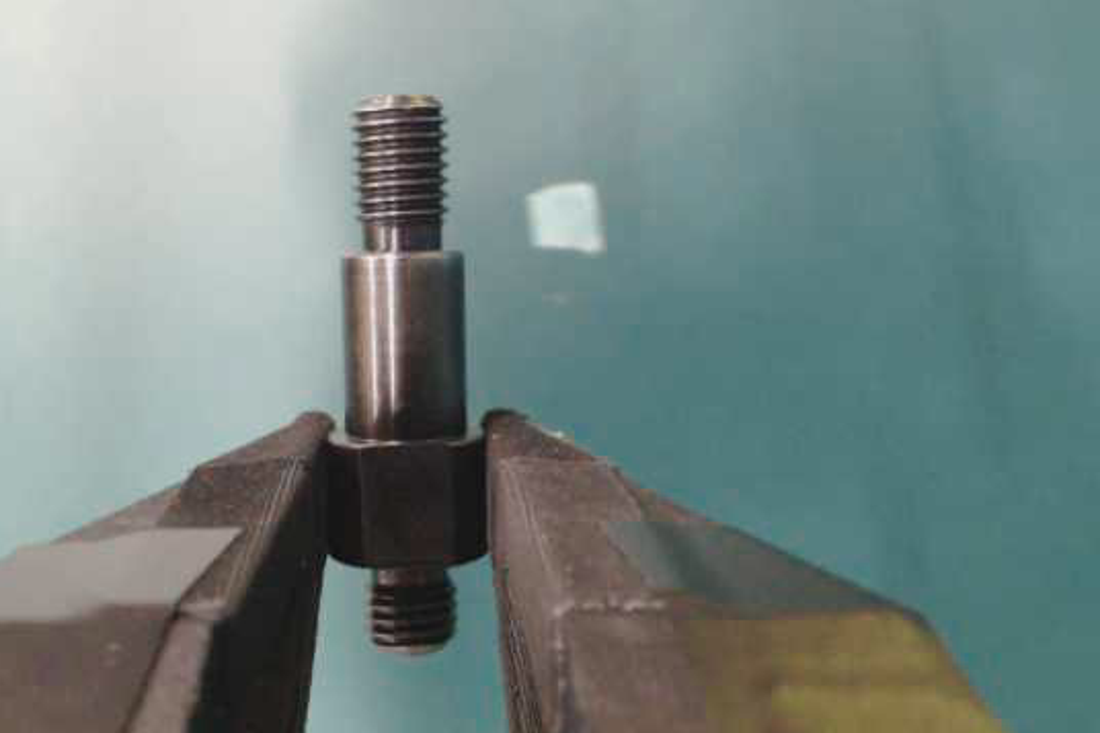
| estimated width of the scrap | 0.5 inches |
| camera depth of the scrap | 9.8 inches |
| line length the scrap seen at x=567, y=214 to the shaft seen at x=403, y=339 | 4.0 inches |
